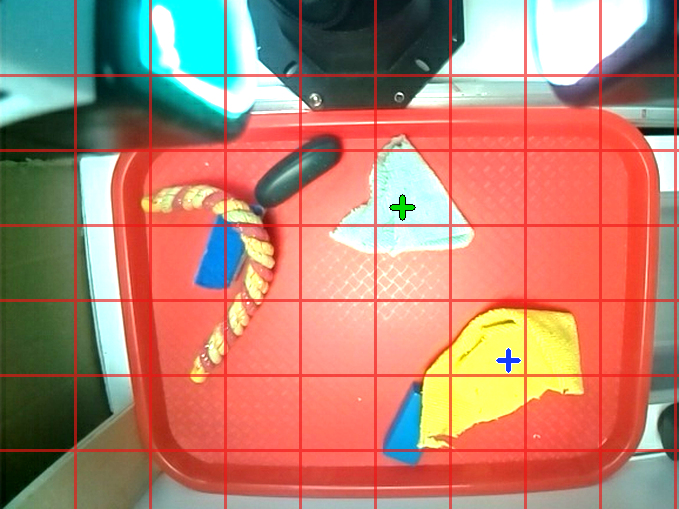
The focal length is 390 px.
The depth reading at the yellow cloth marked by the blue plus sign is 288 mm.
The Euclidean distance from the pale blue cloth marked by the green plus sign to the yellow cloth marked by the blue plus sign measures 140 mm.
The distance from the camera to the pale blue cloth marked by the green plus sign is 275 mm.
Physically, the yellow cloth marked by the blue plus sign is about 125 mm in length.
